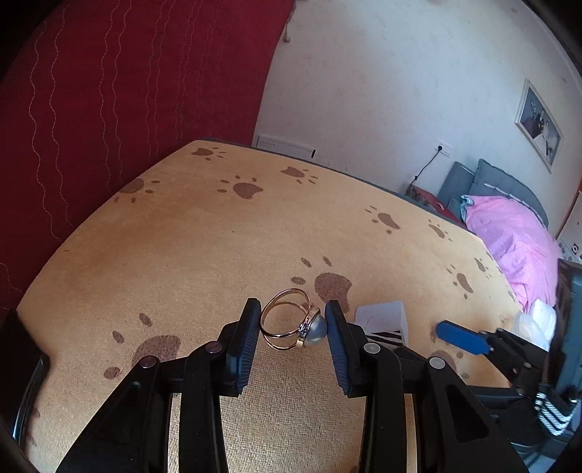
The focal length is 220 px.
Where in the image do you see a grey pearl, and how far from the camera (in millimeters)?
[314,330], 111 millimeters

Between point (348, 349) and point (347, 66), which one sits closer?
point (348, 349)

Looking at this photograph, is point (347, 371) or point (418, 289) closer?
point (347, 371)

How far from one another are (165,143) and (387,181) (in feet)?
5.19

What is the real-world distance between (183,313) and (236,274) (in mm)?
57

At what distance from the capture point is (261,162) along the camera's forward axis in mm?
366

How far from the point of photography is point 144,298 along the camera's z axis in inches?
5.46

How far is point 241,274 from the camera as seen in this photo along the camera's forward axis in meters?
0.18

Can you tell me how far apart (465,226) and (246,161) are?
157.6 centimetres

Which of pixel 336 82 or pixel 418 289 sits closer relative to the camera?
pixel 418 289

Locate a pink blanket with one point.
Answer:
(509,233)

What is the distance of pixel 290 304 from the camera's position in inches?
6.72

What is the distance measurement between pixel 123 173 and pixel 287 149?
1.40 metres

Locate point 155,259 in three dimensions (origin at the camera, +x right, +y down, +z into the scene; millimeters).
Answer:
(-117, 10, 167)

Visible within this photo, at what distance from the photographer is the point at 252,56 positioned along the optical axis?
664 millimetres

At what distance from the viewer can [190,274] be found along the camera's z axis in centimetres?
16.8

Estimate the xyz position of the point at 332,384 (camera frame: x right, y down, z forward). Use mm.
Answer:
(28, 94, 133)

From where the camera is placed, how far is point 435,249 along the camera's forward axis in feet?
1.04

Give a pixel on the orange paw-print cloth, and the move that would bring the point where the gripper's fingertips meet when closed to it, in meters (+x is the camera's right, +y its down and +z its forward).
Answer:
(218, 237), offset (-0.070, -0.045, 0.078)

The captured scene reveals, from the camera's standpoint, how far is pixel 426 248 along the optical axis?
30.9 cm
